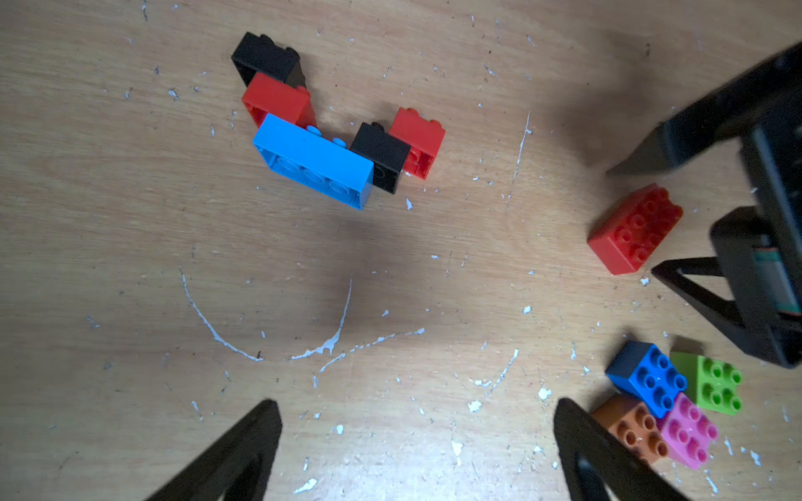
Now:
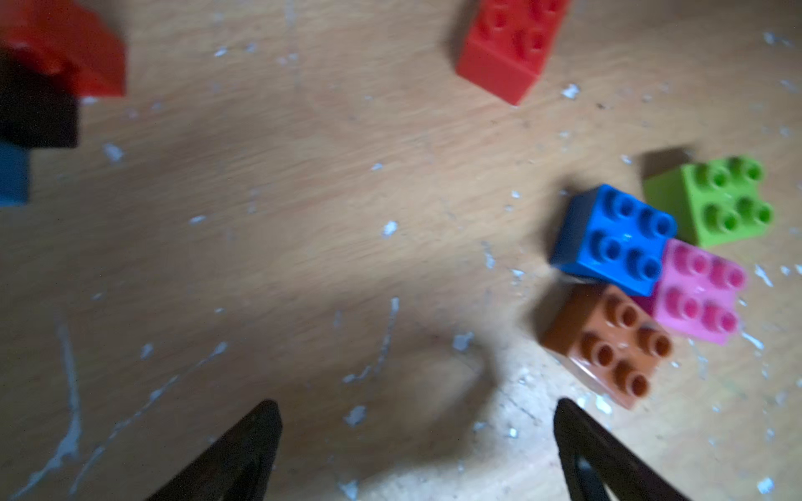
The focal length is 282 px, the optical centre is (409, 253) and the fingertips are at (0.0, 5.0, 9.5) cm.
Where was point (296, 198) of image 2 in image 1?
[485, 269]
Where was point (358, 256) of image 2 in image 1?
[505, 316]
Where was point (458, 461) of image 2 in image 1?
[519, 465]
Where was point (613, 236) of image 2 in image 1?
[652, 375]
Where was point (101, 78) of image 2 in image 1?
[417, 166]
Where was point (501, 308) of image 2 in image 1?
[571, 385]
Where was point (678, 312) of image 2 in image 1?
[676, 435]
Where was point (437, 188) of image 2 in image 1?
[558, 300]
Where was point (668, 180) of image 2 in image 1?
[687, 358]
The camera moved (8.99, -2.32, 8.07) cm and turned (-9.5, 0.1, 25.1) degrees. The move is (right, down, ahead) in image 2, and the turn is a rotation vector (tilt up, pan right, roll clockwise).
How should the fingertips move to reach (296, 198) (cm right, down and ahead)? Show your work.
Same point in image 1: (485, 269)
Lens distortion: small
Without the rotation = (485, 269) rotated by (9.5, -0.1, -25.1) degrees = (475, 189)
Disparity in x = 475 - 296 = 179 px
Pixels from centre = 475 - 409 = 66 px
Depth = (focal length * move right - pixels from centre * move ahead) / disparity = (282 * 8.99 - 66 * 8.07) / 179 = (2535.18 - 532.62) / 179 = 2002.56 / 179 = 11.2 cm
Right of the camera ~ -4.5 cm
Down from the camera ~ -2.0 cm
From the fingertips = (right, down, depth) - fingertips = (-4.5, -2.0, 11.2) - (0.0, 5.0, 9.5) = (-4.5, -7.0, 1.7) cm
Is that point where the fingertips would close? no
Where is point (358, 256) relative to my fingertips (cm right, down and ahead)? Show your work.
Same point in image 1: (505, 316)
Lens distortion: small
Without the rotation = (505, 316) rotated by (9.5, -0.1, -25.1) degrees = (511, 224)
Disparity in x = 511 - 358 = 153 px
Pixels from centre = 511 - 409 = 102 px
Depth = (focal length * move right - pixels from centre * move ahead) / disparity = (282 * 8.99 - 102 * 8.07) / 153 = (2535.18 - 823.14) / 153 = 1712.04 / 153 = 11.2 cm
Right of the camera = (x - centre x) * depth / focal length = (358 - 409) * 11.2 / 282 = -2.0 cm
Down from the camera = (y - centre y) * depth / focal length = (256 - 253) * 11.2 / 282 = 0.1 cm
From the fingertips = (right, down, depth) - fingertips = (-2.0, 0.1, 11.2) - (0.0, 5.0, 9.5) = (-2.0, -4.9, 1.7) cm
Is that point where the fingertips would close? no
